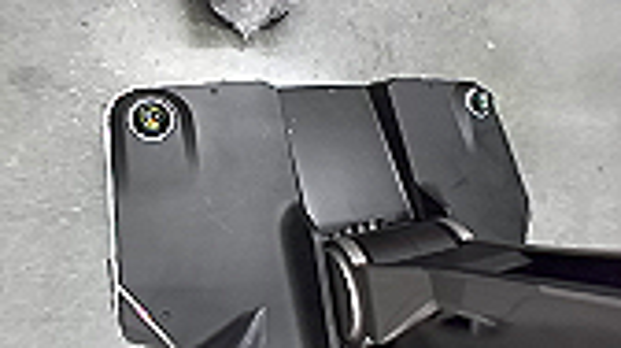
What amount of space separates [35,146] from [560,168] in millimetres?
1415

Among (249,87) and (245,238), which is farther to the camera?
(249,87)

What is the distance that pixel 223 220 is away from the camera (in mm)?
422

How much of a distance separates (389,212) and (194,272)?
0.966 feet

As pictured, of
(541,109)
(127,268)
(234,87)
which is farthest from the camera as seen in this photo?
(541,109)

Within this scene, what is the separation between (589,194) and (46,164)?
1520 mm

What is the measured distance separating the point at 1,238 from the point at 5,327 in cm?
15.3

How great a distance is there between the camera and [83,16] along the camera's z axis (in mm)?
687

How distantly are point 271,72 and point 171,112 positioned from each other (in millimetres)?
418

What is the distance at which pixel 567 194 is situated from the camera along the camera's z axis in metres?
1.092

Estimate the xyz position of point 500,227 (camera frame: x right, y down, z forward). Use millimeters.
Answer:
(315, 89, 554)

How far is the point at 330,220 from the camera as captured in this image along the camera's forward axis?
489 millimetres

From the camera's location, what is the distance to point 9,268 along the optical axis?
1.947ft

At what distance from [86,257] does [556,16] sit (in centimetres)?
160.0

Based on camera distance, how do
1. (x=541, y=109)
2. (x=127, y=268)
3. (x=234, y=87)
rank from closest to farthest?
(x=127, y=268) → (x=234, y=87) → (x=541, y=109)

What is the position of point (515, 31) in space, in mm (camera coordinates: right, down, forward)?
(688, -477, 1123)

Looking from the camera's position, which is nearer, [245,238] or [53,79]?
[245,238]

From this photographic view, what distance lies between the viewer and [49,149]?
2.088 ft

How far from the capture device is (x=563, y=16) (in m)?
1.222

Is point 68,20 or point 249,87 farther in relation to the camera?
point 68,20

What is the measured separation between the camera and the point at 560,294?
202mm

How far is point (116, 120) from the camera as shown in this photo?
1.363 feet

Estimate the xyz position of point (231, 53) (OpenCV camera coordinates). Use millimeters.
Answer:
(-183, -278, 774)
